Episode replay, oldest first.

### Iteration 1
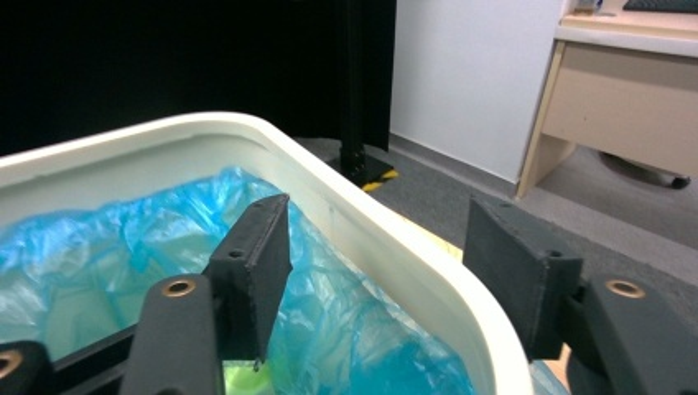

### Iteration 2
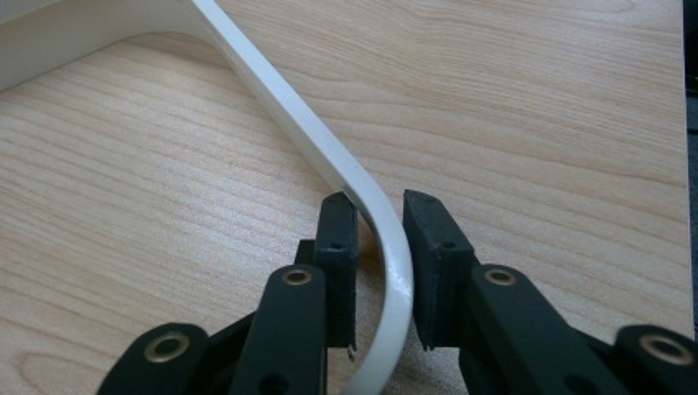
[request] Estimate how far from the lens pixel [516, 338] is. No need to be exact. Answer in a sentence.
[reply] That's 5 cm.
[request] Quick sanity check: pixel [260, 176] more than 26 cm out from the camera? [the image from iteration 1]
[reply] No.
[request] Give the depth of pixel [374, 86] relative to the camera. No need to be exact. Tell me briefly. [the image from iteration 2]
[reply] Maybe 15 cm.
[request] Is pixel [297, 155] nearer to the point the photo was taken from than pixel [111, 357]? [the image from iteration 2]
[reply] No.
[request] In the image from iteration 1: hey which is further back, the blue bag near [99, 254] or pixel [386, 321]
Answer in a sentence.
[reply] My answer is the blue bag near [99, 254].
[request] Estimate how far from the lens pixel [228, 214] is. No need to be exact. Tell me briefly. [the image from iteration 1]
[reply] About 16 cm.
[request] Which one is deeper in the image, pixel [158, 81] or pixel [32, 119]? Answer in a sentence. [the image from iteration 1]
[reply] Pixel [158, 81] is further away.
